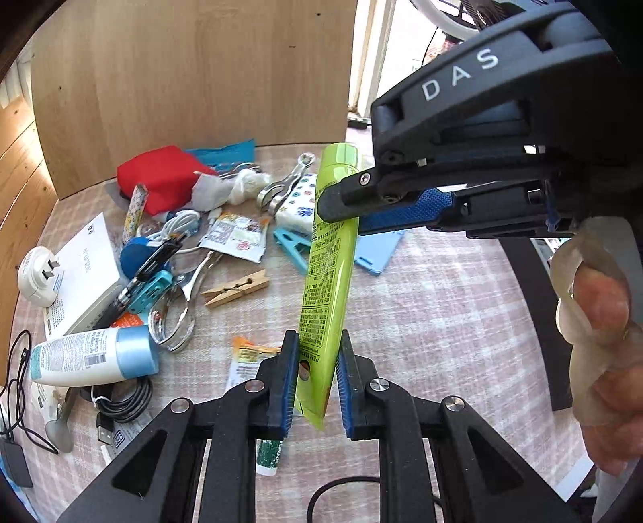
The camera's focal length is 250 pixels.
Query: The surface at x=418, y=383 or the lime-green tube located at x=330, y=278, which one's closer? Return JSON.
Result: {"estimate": "lime-green tube located at x=330, y=278"}
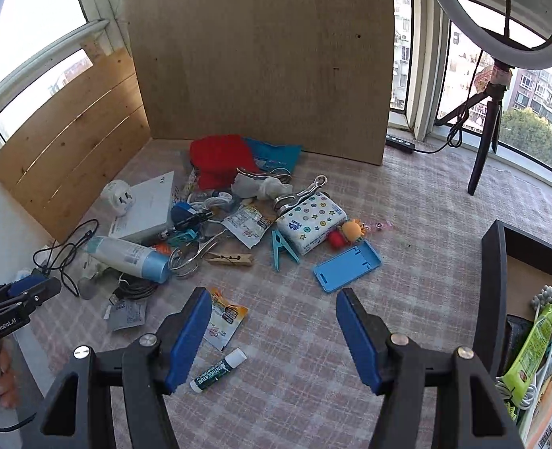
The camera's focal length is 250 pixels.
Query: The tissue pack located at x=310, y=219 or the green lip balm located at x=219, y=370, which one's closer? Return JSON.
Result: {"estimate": "green lip balm"}
